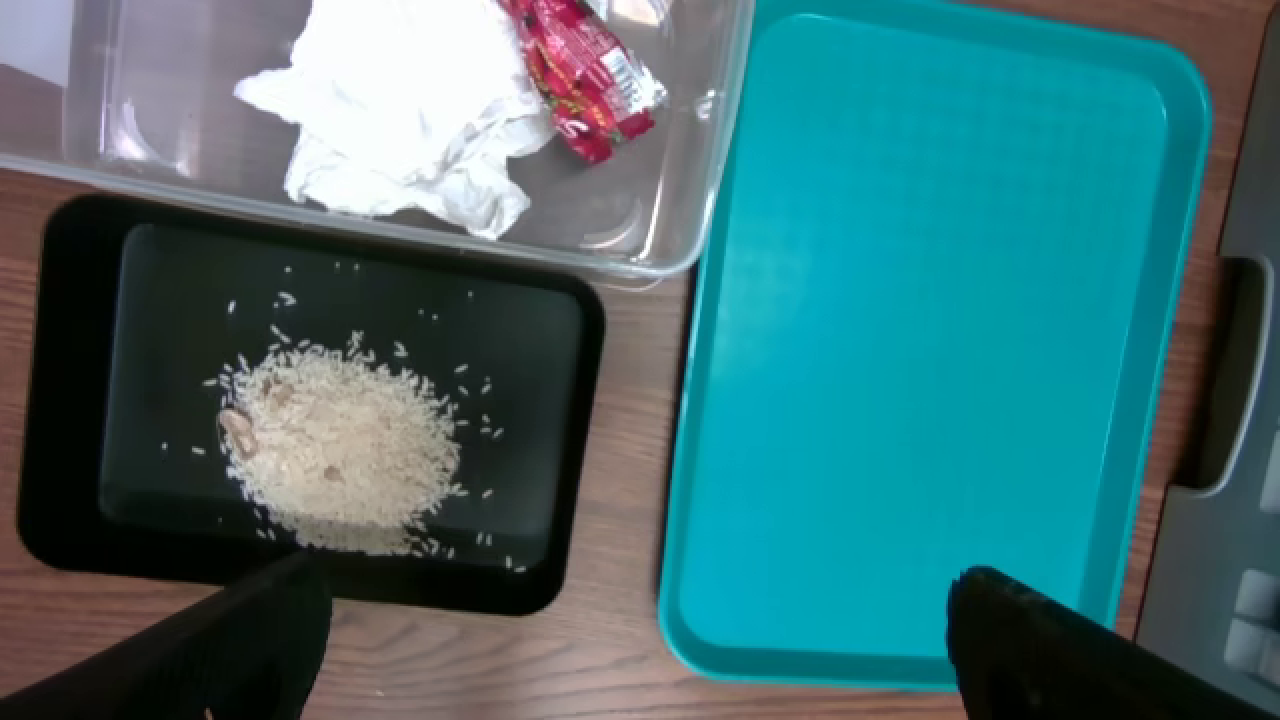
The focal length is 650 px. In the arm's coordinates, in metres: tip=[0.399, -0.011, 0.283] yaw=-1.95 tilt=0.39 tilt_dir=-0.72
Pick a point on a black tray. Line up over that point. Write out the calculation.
Black tray: pixel (81, 403)
Spot straight below the gripper: (574, 378)
Offset right in the image ≈ -0.261 m
Offset up in the image ≈ -0.012 m
Image right, in the arm's axes = (cos(yaw), sin(yaw)) = (cos(-1.95), sin(-1.95)) = (-0.370, -0.929)
Image up, in the arm's axes = (-sin(yaw), cos(yaw)) = (0.929, -0.370)
Move = offset right × image right + offset up × image up = -0.261 × (-0.370, -0.929) + (-0.012) × (0.929, -0.370) = (0.085, 0.247) m
New position = tip + move = (0.399, -0.011) + (0.085, 0.247) = (0.484, 0.236) m
Length of the move = √(0.085² + 0.247²) = 0.261 m
Lined up already (within 0.02 m)? 0.261 ≥ 0.02, so no
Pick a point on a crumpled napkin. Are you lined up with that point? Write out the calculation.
Crumpled napkin: pixel (403, 121)
Spot straight below the gripper: (574, 378)
Offset right in the image ≈ -0.089 m
Offset up in the image ≈ 0.136 m
Image right, in the arm's axes = (cos(yaw), sin(yaw)) = (cos(-1.95), sin(-1.95)) = (-0.370, -0.929)
Image up, in the arm's axes = (-sin(yaw), cos(yaw)) = (0.929, -0.370)
Move = offset right × image right + offset up × image up = -0.089 × (-0.370, -0.929) + 0.136 × (0.929, -0.370) = (0.159, 0.032) m
New position = tip + move = (0.399, -0.011) + (0.159, 0.032) = (0.558, 0.021) m
Length of the move = √(0.159² + 0.032²) = 0.162 m
Lined up (within 0.02 m)? 0.162 ≥ 0.02, so no
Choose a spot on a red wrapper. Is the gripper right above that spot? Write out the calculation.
Red wrapper: pixel (583, 71)
Spot straight below the gripper: (574, 378)
Offset right in the image ≈ 0.004 m
Offset up in the image ≈ 0.164 m
Image right, in the arm's axes = (cos(yaw), sin(yaw)) = (cos(-1.95), sin(-1.95)) = (-0.370, -0.929)
Image up, in the arm's axes = (-sin(yaw), cos(yaw)) = (0.929, -0.370)
Move = offset right × image right + offset up × image up = 0.004 × (-0.370, -0.929) + 0.164 × (0.929, -0.370) = (0.151, -0.064) m
New position = tip + move = (0.399, -0.011) + (0.151, -0.064) = (0.550, -0.075) m
Length of the move = √(0.151² + (-0.064)²) = 0.164 m
Lined up (within 0.02 m)? 0.164 ≥ 0.02, so no
